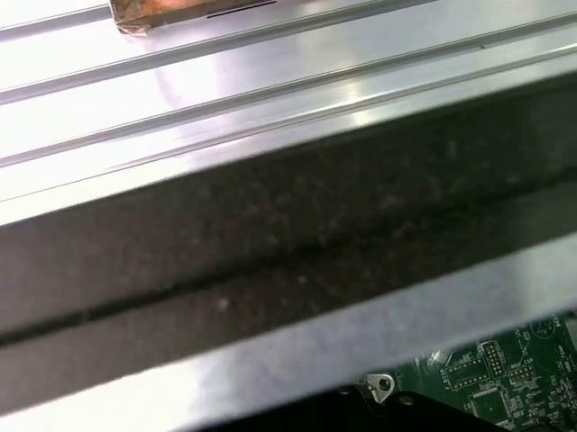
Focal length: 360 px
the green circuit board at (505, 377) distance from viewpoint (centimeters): 17.0
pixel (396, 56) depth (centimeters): 21.6
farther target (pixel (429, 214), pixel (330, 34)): pixel (330, 34)
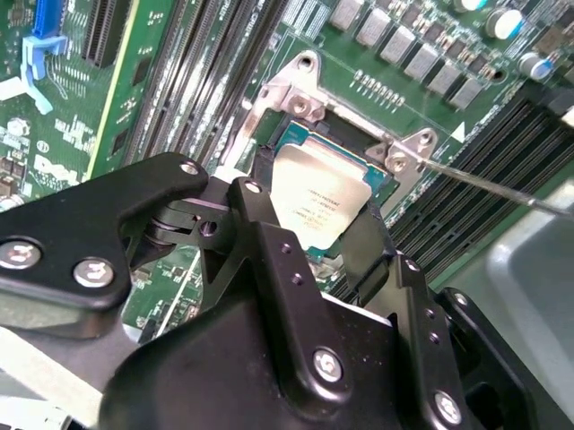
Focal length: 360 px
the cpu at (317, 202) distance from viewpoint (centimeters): 15.1
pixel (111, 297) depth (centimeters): 6.0
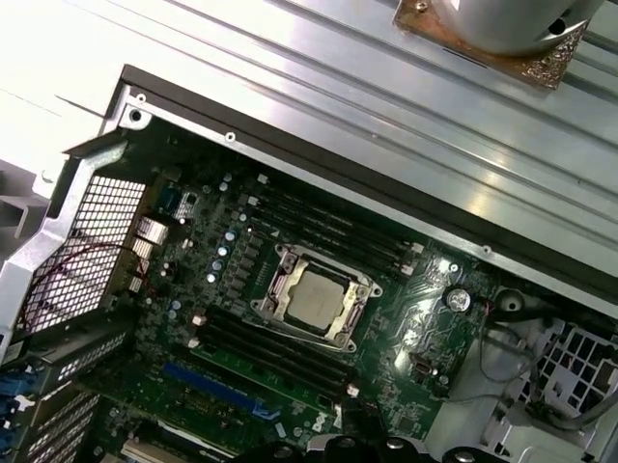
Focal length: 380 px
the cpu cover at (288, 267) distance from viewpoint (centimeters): 34.0
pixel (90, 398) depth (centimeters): 34.2
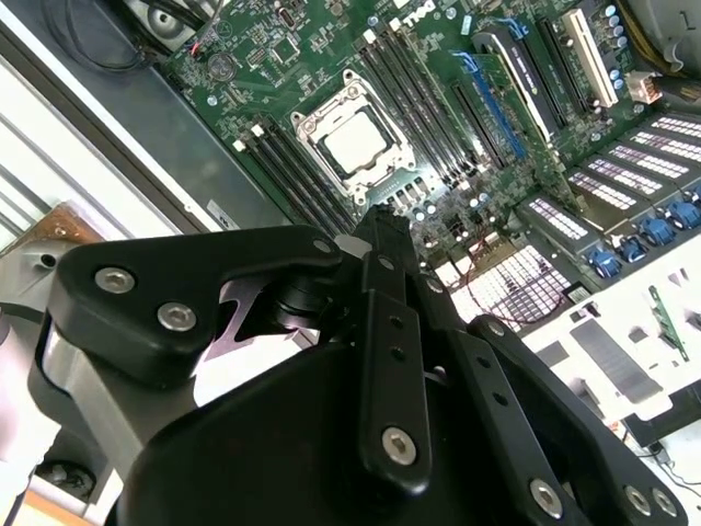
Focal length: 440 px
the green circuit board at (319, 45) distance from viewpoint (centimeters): 34.4
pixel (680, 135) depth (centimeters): 33.0
